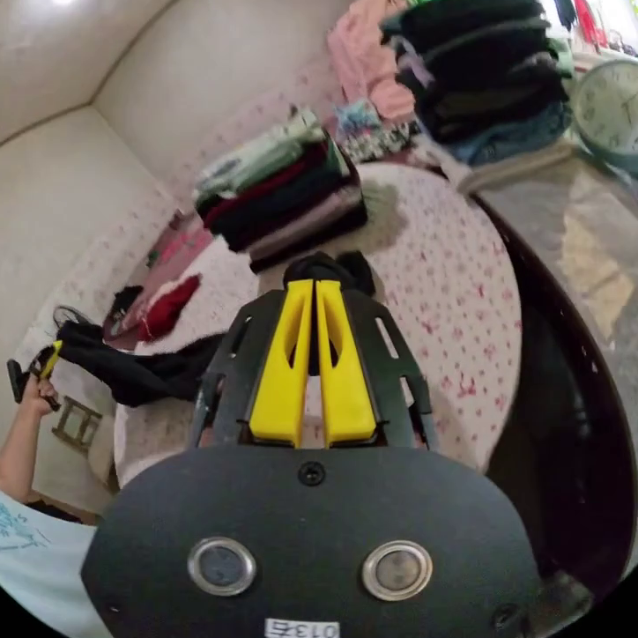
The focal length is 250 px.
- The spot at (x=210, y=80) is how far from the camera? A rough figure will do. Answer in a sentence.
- The range from the camera to the spot at (x=210, y=80) is 1.53 m.
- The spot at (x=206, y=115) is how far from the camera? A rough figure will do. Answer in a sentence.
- The range from the camera to the spot at (x=206, y=115) is 1.81 m.
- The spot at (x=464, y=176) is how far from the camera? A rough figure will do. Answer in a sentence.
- The range from the camera to the spot at (x=464, y=176) is 0.37 m.
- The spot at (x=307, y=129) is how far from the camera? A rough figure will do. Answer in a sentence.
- The range from the camera to the spot at (x=307, y=129) is 0.41 m.
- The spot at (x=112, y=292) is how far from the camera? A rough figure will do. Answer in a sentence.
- The range from the camera to the spot at (x=112, y=292) is 1.75 m.
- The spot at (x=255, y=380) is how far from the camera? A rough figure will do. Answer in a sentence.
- The range from the camera to the spot at (x=255, y=380) is 0.07 m.
